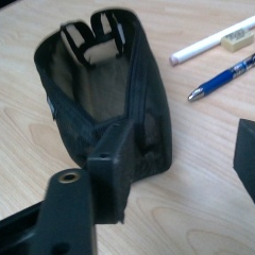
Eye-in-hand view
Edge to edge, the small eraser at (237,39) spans one inch.
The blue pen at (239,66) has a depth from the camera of nine inches.
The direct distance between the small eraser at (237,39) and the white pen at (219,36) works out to one inch.
